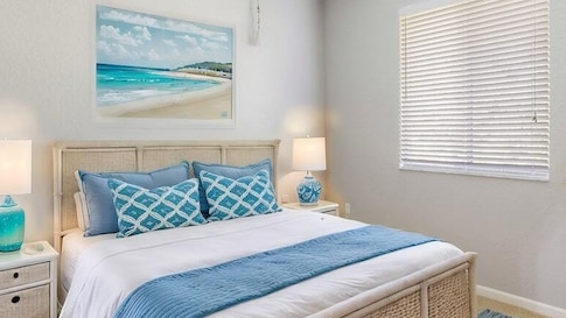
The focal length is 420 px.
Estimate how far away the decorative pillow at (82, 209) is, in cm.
296.3
